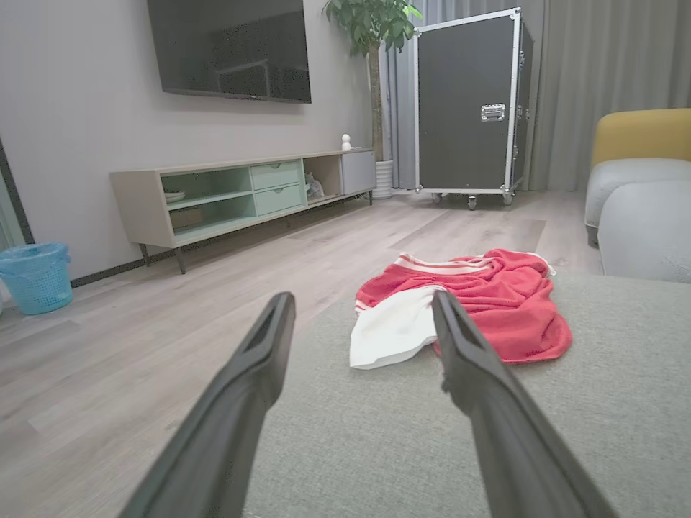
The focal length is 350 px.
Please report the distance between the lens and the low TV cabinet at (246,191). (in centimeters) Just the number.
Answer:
207.2
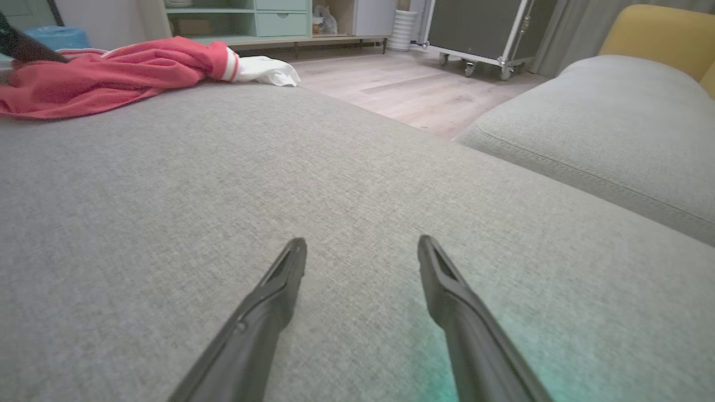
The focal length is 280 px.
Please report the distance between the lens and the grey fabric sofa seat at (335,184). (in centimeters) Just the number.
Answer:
16.7
